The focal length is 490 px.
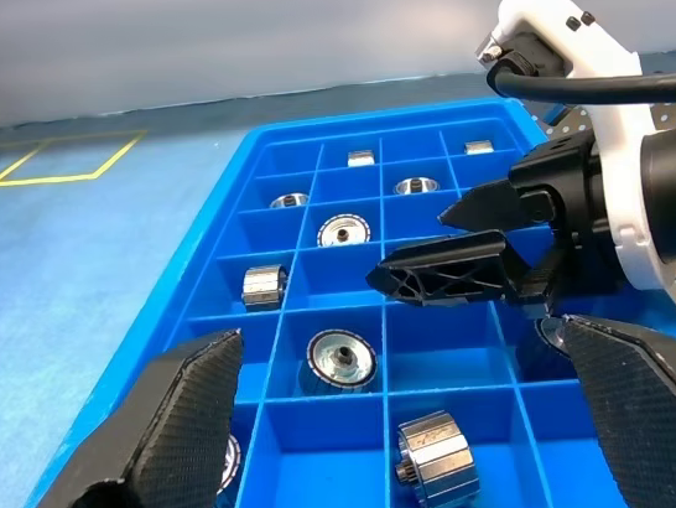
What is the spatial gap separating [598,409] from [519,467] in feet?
0.359

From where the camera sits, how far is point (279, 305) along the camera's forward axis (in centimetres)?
26.5

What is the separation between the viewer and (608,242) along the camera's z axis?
0.165 metres

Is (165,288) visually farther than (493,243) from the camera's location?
Yes

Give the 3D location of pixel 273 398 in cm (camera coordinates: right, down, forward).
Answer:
(-2.7, 6.2, 20.7)

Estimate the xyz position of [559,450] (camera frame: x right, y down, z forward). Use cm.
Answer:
(9.2, 8.2, 19.5)

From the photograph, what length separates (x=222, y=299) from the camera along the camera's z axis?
28.8 centimetres

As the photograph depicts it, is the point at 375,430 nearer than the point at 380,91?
Yes

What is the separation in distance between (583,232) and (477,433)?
0.298 feet

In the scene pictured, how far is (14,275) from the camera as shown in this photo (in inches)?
15.32

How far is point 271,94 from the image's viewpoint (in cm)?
70.6

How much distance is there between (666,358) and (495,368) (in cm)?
15.6

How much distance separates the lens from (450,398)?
0.610 feet

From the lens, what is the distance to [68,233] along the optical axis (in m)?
0.438

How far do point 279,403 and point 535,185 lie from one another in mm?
131

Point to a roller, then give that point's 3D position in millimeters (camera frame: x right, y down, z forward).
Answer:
[436,461], at (35, 74, 170)

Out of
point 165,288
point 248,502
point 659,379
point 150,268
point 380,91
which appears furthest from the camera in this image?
point 380,91

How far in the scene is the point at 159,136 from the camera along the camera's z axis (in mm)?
625
